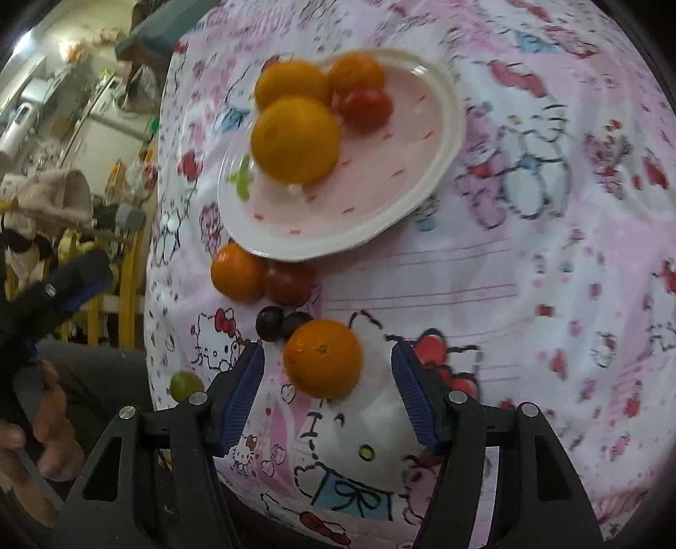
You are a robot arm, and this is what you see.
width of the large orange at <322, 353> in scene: 4.1 cm.
